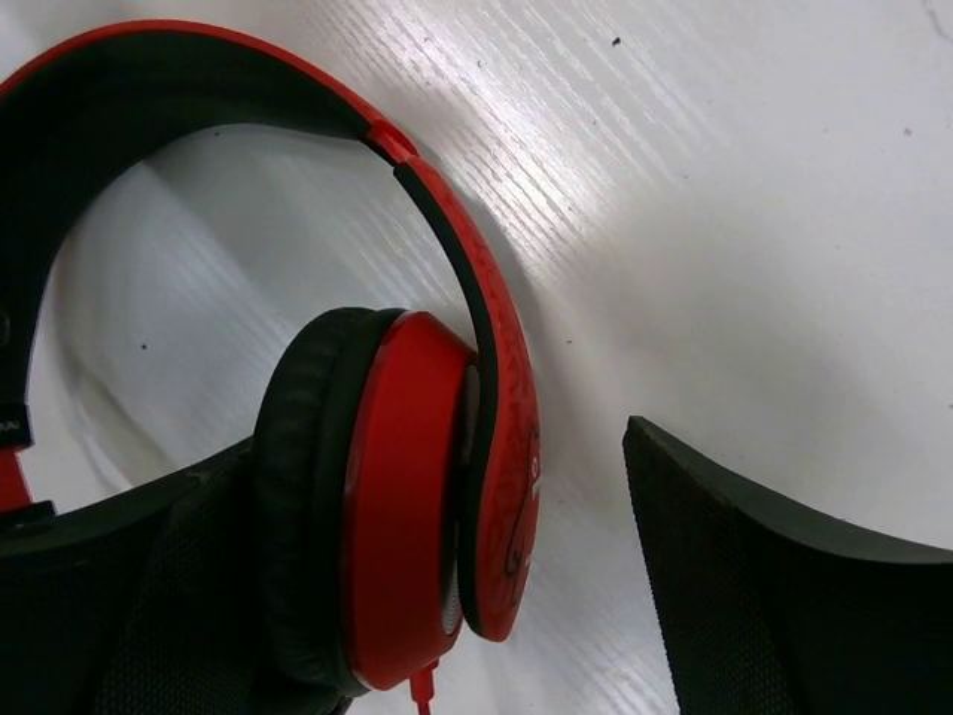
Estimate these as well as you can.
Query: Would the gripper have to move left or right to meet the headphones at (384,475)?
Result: The headphones at (384,475)? left.
